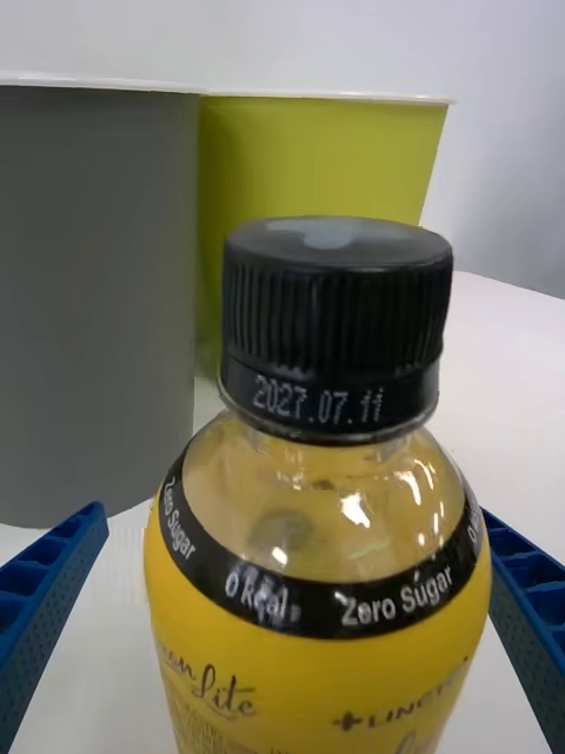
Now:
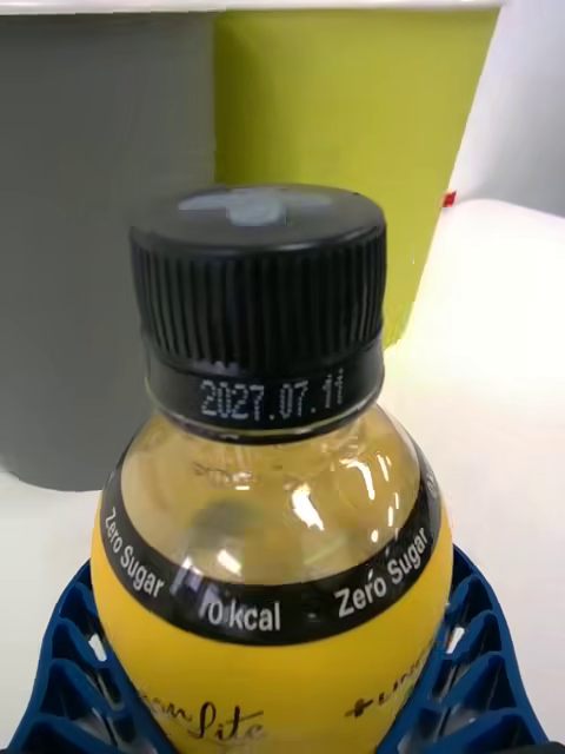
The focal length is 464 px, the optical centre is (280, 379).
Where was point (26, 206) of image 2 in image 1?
[22, 248]
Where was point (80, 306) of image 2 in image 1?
[66, 342]
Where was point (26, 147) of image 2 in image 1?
[27, 196]
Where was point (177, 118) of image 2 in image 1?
[164, 178]
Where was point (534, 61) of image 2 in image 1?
[494, 149]
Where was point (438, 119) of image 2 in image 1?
[402, 190]
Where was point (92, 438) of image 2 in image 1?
[68, 474]
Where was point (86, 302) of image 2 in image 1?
[71, 338]
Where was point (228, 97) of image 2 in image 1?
[214, 165]
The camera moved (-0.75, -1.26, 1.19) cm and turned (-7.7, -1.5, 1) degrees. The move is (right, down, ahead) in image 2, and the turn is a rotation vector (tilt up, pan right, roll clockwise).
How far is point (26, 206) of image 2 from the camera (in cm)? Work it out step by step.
Match in image 1: (22, 248)
Lens distortion: small
With the camera's turn undone = (22, 248) rotated by (7.7, 1.5, -1) degrees = (23, 185)
Parallax in y = 185 - 206 = -21 px
Pixels from centre = 185 - 379 = -194 px
Depth = (focal length × move down - pixels from centre × move ahead) / parallax = (464 × (-1.26) - (-194) × 1.19) / (-21) = (-584.64 - (-230.86)) / (-21) = -353.78 / (-21) = 16.8 cm
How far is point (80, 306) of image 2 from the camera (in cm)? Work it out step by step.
Match in image 1: (66, 342)
Lens distortion: small
With the camera's turn undone = (66, 342) rotated by (7.7, 1.5, -1) degrees = (75, 283)
Parallax in y = 283 - 306 = -23 px
Pixels from centre = 283 - 379 = -96 px
Depth = (focal length × move down - pixels from centre × move ahead) / parallax = (464 × (-1.26) - (-96) × 1.19) / (-23) = (-584.64 - (-114.24)) / (-23) = -470.4 / (-23) = 20.5 cm
